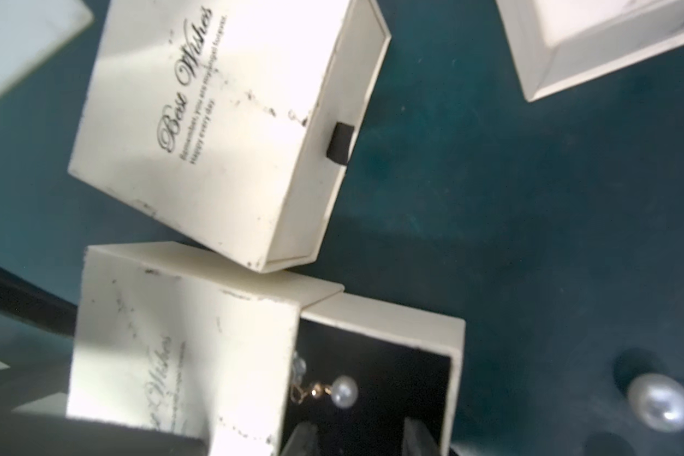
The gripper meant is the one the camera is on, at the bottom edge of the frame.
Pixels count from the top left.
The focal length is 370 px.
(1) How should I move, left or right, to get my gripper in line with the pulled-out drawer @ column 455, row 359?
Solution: Right.
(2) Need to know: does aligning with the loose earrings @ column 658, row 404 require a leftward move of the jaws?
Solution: No.
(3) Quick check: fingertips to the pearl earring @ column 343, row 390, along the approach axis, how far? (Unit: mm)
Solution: 7 millimetres.
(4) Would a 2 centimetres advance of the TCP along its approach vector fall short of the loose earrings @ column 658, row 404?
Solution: No.
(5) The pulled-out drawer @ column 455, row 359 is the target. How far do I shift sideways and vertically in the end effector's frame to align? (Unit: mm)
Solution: 26 millimetres right, then 23 millimetres up.
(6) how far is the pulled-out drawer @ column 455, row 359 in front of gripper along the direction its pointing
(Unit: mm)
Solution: 6 millimetres.
